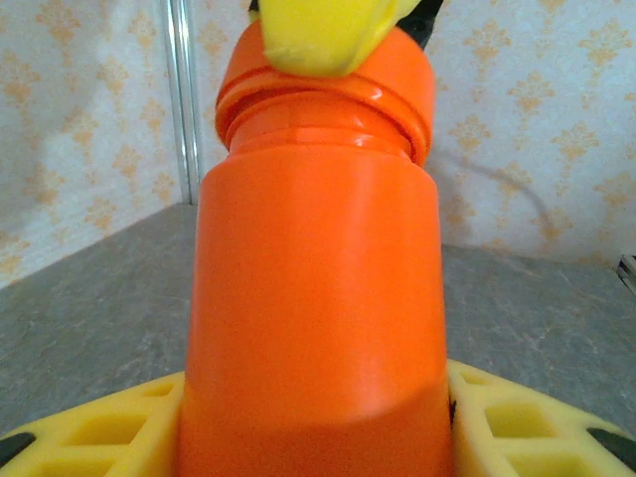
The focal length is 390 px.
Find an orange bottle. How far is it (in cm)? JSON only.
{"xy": [316, 362], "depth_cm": 5.7}
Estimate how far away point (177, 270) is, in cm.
49.5
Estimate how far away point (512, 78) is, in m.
0.538
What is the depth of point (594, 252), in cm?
58.9
